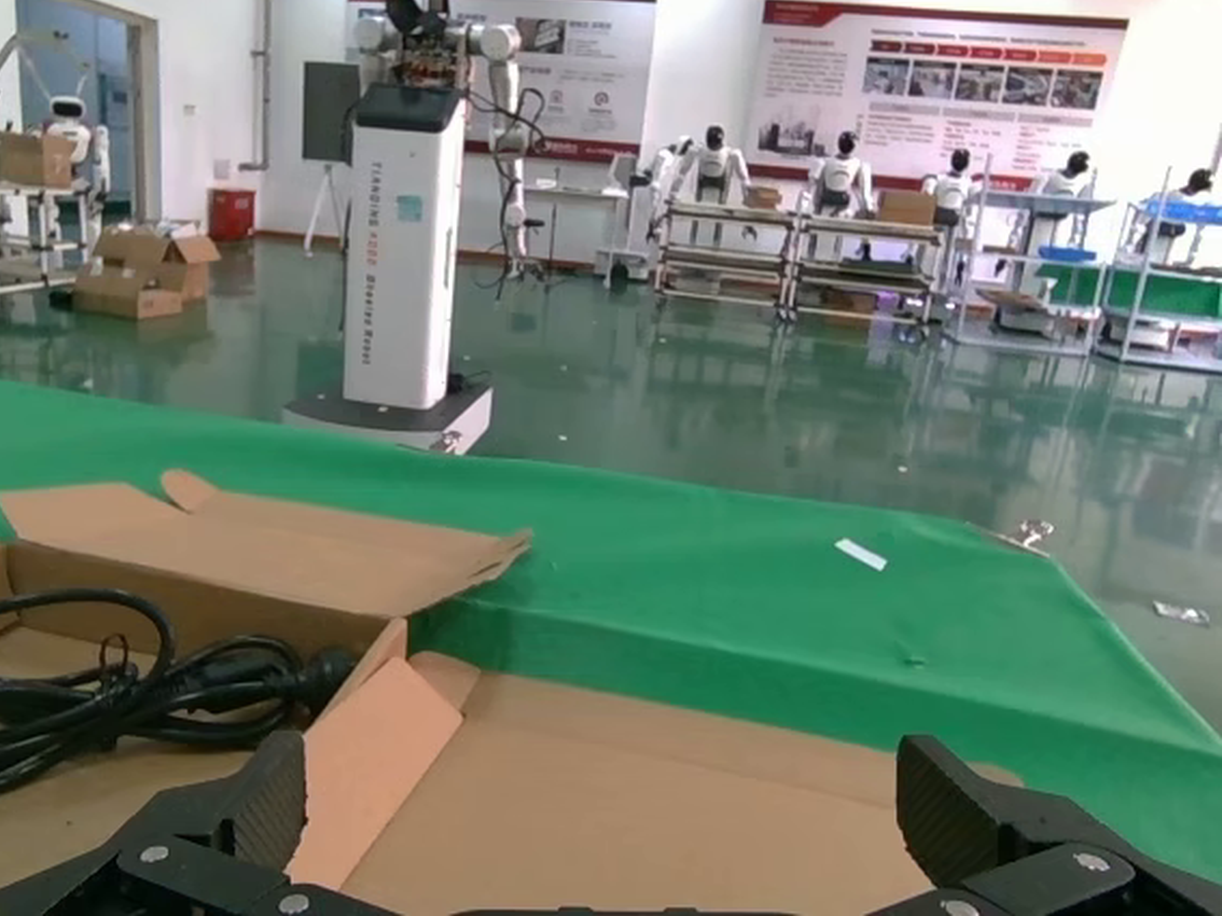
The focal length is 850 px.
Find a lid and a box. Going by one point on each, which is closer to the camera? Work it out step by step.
Lid: at (309, 554), depth ≈ 56.5 cm
Box: at (904, 205), depth ≈ 574.3 cm
Compare the depths: 56.5 < 574.3
Answer: lid
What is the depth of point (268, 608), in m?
0.457
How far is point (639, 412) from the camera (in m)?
3.696
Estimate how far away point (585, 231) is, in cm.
657.2
